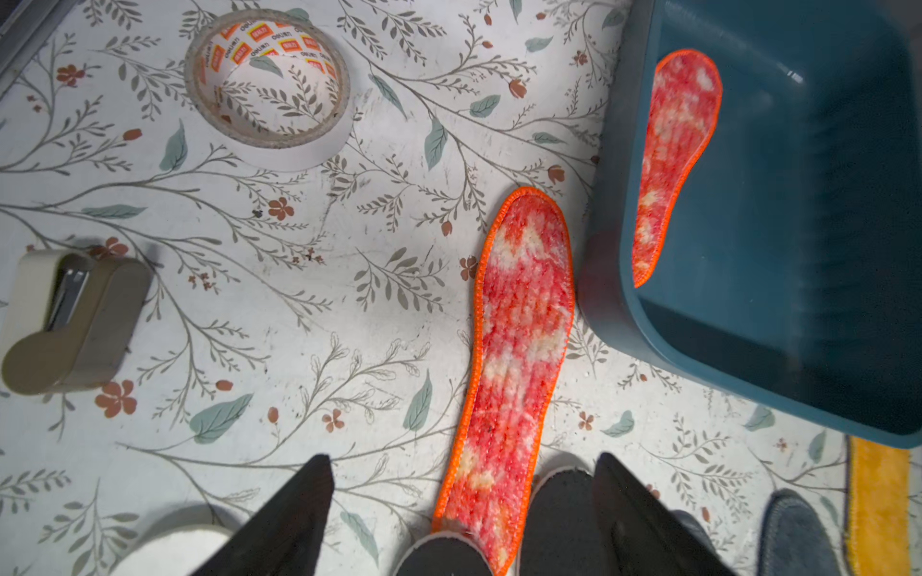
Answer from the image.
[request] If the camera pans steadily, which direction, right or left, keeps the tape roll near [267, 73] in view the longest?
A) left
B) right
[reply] A
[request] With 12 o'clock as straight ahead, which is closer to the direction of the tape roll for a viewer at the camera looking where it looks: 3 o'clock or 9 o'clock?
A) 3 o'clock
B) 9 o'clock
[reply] B
